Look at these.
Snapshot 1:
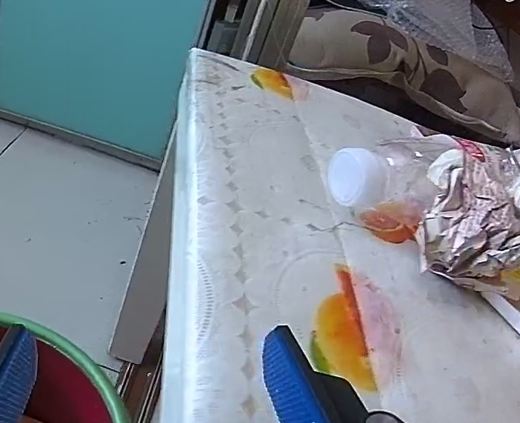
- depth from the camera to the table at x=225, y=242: 206 millimetres.
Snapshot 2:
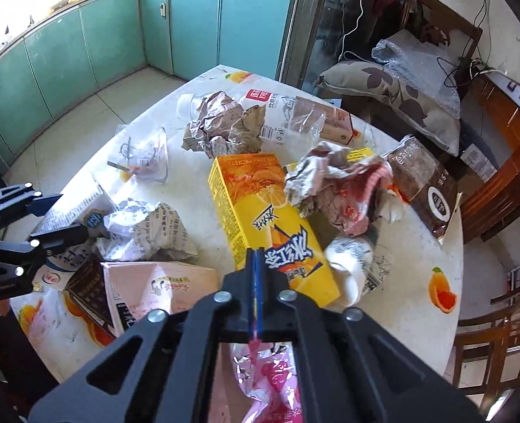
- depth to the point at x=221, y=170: 153 millimetres.
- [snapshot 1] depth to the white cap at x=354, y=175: 236 millimetres.
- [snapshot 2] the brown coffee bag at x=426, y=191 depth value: 213 millimetres.
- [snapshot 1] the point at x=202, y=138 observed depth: 264 millimetres.
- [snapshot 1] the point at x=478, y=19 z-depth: 776 millimetres.
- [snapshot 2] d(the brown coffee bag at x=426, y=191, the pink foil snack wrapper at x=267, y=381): 273 millimetres.
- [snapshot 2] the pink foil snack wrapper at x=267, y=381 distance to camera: 116 millimetres.
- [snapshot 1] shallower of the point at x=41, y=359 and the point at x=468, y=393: The point at x=468, y=393.
